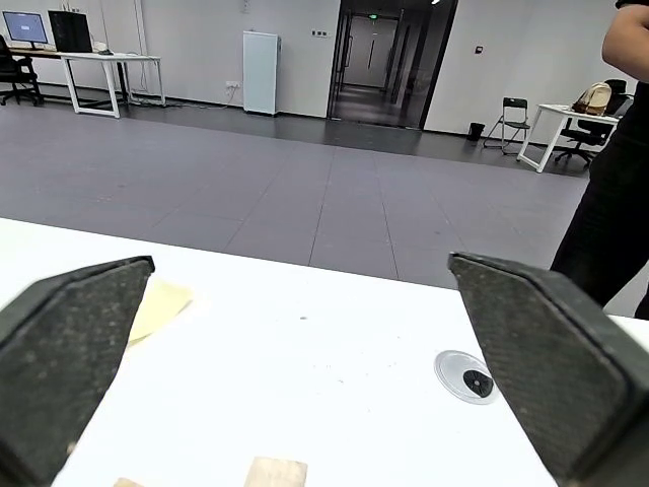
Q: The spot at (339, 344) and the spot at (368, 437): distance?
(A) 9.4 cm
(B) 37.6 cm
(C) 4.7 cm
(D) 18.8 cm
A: (A) 9.4 cm
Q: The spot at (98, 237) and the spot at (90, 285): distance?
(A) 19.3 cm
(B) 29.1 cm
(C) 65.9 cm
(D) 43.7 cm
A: (D) 43.7 cm
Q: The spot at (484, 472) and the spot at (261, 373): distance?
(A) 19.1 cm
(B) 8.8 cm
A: (A) 19.1 cm
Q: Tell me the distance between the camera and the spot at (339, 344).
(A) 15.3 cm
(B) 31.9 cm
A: (B) 31.9 cm
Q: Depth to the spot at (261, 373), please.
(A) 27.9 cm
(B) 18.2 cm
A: (A) 27.9 cm
